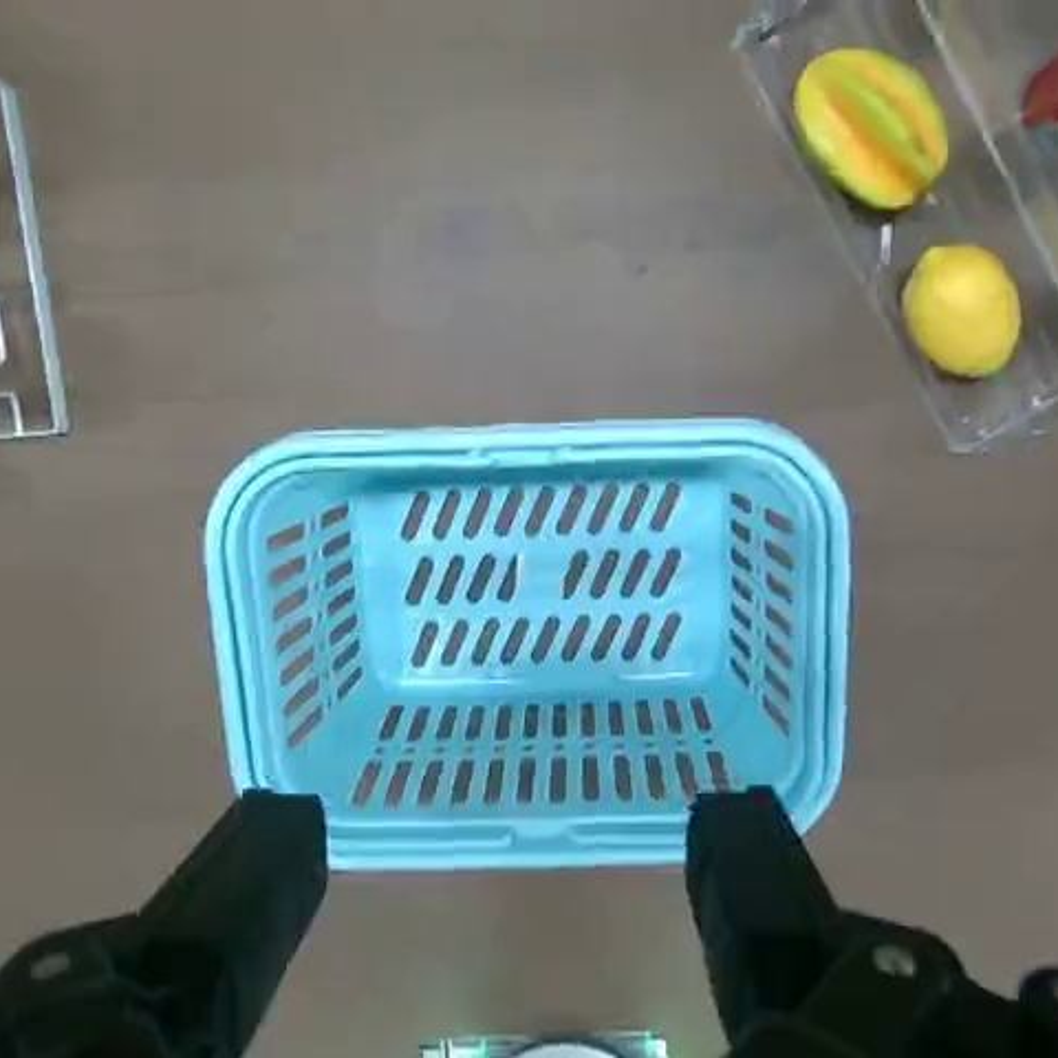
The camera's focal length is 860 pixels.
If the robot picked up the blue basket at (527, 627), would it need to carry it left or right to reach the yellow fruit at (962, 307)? right
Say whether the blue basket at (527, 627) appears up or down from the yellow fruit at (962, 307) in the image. down
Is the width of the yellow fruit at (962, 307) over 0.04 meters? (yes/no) yes
